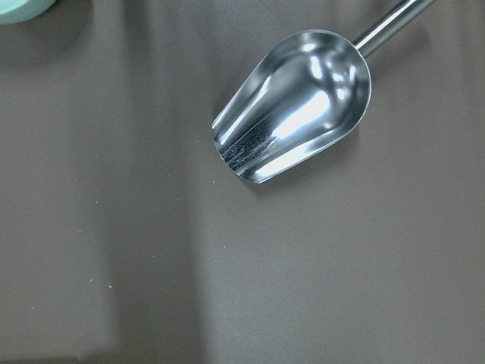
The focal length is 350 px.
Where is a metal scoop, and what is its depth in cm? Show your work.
Pixel: (305, 96)
Endpoints: (286, 38), (363, 115)
Span in the image = √((363 - 286)² + (115 - 38)²) = 109 px
Physical span ≈ 9.2 cm
Distance = focal length × physical span / span in the image = 350 × 9.2 / 109 = 29.5 cm
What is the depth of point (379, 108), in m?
0.332
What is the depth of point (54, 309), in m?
0.341
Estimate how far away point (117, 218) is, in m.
0.338
